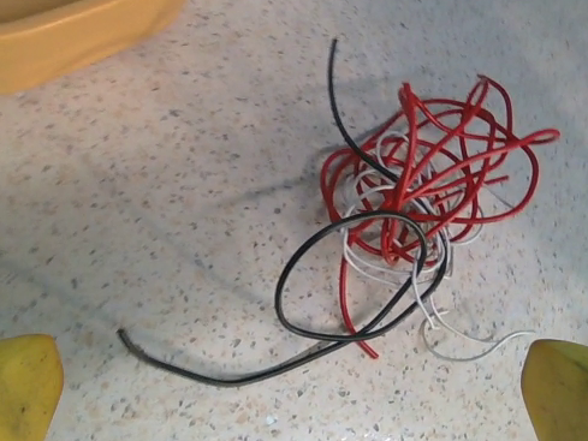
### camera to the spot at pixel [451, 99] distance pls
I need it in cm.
Roughly 33.1 centimetres.

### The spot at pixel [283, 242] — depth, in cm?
Roughly 24.6 centimetres.

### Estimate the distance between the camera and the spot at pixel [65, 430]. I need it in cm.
Roughly 18.5 centimetres.

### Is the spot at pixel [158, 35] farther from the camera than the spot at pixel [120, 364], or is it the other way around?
The spot at pixel [158, 35].

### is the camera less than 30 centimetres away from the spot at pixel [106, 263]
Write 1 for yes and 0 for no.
1

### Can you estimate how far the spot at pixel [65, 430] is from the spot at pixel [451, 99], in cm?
Roughly 30.1 centimetres.

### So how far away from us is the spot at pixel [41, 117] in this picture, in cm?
Roughly 21.0 centimetres.

